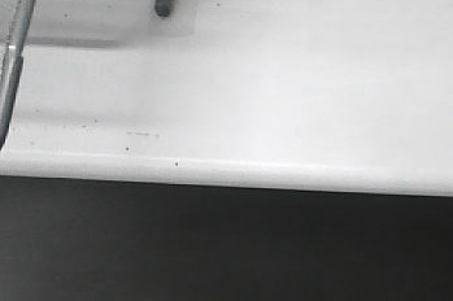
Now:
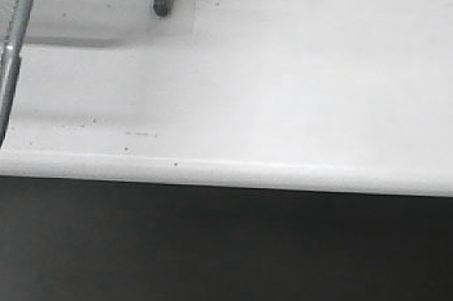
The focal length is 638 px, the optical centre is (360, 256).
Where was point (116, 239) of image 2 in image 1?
[116, 240]
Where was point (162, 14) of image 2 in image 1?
[164, 15]
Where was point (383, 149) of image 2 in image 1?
[384, 149]
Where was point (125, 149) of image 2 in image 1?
[126, 149]
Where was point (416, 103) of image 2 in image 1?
[416, 103]
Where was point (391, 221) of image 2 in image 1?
[391, 221]
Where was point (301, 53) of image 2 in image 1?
[302, 54]
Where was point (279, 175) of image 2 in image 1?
[280, 175]
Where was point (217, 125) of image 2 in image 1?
[218, 125]
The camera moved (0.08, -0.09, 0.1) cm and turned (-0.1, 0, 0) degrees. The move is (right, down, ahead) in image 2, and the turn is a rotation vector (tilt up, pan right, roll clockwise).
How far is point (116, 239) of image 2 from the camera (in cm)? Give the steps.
Match in image 1: (116, 240)
Lens distortion: small
Corrected for the turn = (116, 240) rotated by (0.1, 0, 0) degrees = (116, 239)
Disparity in x = 116 - 116 = 0 px, too small to triangulate
Depth by eye ≈ 114.1 cm
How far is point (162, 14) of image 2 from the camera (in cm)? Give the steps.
Match in image 1: (164, 15)
Lens distortion: small
Corrected for the turn = (164, 15) rotated by (0.1, 0, 0) degrees = (164, 14)
Disparity in x = 164 - 162 = 2 px, too small to triangulate
Depth by eye ≈ 43.4 cm
